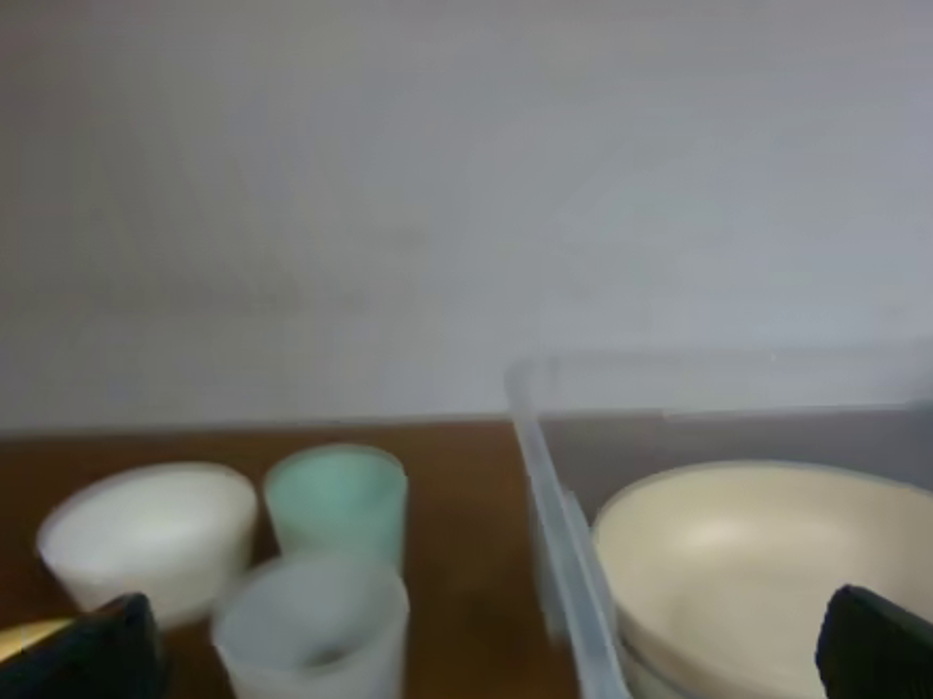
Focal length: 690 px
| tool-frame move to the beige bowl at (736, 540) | 138 millimetres to the right, 187 millimetres down, 251 millimetres forward. |
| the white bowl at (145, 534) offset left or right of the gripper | 236 millimetres to the left. |
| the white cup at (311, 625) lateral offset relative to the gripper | 88 millimetres to the left. |
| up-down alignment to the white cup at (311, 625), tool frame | 172 millimetres down. |
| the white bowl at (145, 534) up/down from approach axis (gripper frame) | 218 millimetres down. |
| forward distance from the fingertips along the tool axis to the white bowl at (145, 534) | 294 millimetres. |
